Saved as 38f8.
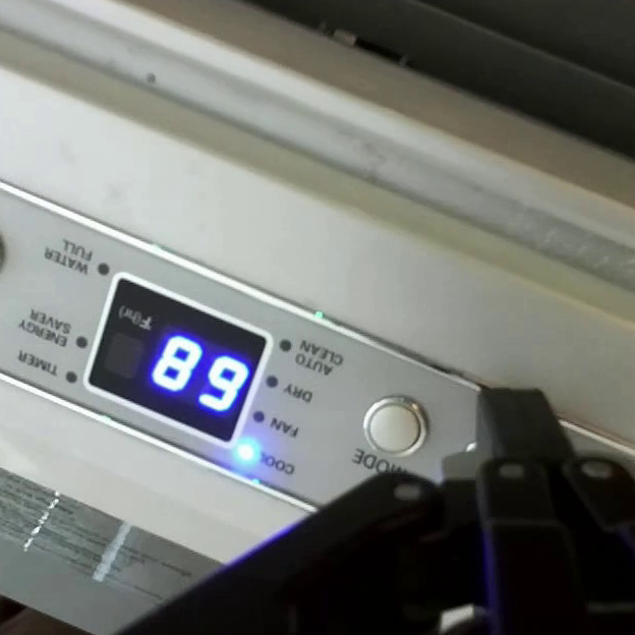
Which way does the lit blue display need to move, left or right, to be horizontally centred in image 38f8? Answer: right
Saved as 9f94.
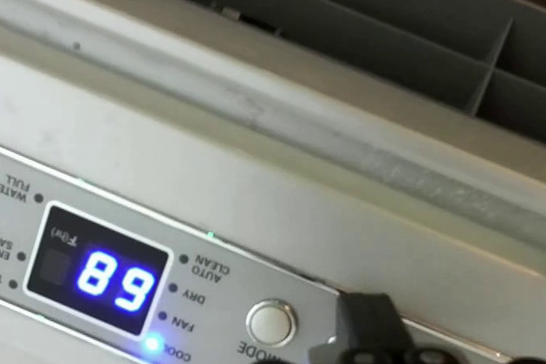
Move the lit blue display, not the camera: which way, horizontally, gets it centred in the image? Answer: right
